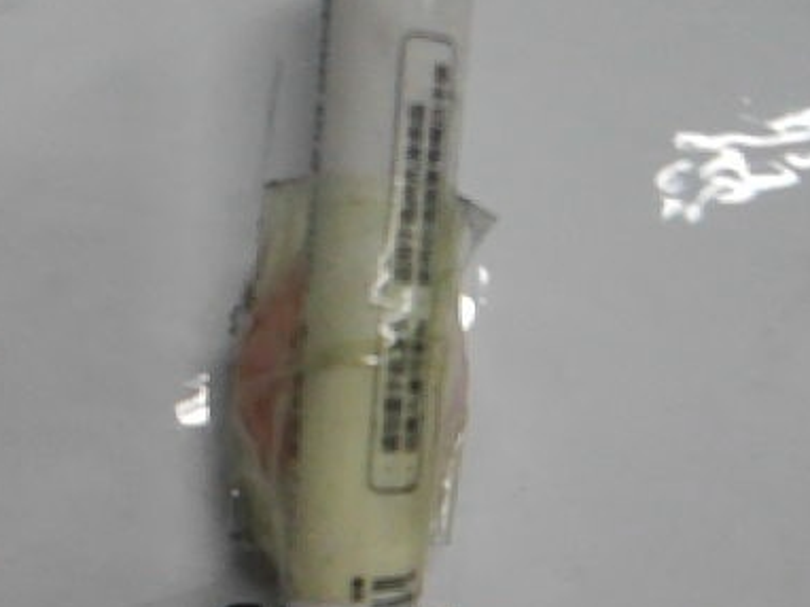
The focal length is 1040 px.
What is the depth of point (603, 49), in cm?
14.0
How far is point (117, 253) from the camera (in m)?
0.12
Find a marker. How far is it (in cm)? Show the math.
Pixel: (378, 342)
Edge pixels: (297, 425), (441, 435)
Apparent size = sqrt((441 - 297)**2 + (435 - 425)**2) = 144 px
Real size ~ 1.4 cm
Distance from the camera = focal length * real size / apparent size = 1040 * 1.4 / 144 = 10.1 cm
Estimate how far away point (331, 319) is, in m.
0.10
